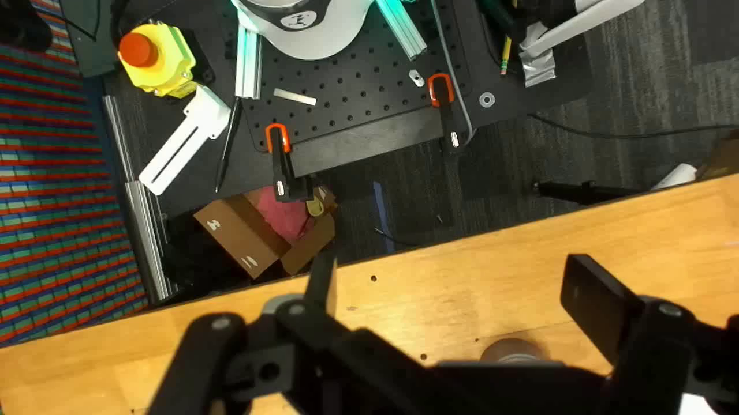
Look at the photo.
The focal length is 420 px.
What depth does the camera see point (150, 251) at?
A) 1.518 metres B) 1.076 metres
A
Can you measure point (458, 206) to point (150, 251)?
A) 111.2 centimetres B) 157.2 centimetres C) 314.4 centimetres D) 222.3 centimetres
A
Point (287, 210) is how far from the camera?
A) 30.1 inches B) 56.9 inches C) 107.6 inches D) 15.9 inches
B
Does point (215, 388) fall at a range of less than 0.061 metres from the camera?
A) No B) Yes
A
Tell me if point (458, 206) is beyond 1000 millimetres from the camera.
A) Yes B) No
A
